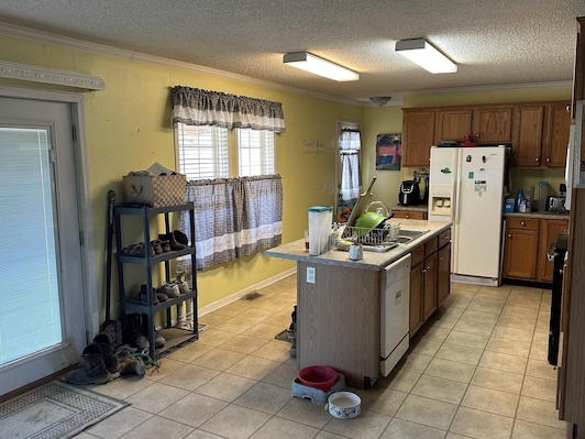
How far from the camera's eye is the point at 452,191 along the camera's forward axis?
5.62 metres

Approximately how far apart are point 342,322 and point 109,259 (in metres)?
1.86

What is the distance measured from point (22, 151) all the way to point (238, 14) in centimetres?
167

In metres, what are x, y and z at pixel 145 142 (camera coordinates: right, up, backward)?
(-1.22, 0.64, -3.97)

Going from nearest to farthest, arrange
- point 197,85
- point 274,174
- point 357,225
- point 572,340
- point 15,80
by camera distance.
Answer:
point 572,340 < point 15,80 < point 357,225 < point 197,85 < point 274,174

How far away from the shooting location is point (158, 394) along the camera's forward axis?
3145 millimetres

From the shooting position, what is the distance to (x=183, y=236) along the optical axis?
405 cm

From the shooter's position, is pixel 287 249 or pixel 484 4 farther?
pixel 287 249

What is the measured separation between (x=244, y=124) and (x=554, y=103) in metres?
3.53

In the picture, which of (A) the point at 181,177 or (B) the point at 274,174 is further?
(B) the point at 274,174

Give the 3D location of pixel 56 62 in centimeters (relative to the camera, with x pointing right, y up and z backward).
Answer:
(-161, 107, -325)

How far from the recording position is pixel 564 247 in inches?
124

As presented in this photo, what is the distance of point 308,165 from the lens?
6301 millimetres

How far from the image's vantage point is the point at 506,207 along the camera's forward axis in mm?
5578

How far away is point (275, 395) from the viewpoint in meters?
3.11

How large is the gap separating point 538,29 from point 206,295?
11.7 ft

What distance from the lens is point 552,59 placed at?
418cm

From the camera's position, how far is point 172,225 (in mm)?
4242

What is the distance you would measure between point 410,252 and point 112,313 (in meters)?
2.37

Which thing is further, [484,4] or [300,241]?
[300,241]

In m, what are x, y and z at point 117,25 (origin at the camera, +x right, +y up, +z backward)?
(-1.11, 1.22, -3.00)

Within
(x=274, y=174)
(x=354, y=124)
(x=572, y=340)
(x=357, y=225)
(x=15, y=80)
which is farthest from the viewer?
(x=354, y=124)

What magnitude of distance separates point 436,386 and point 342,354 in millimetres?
672
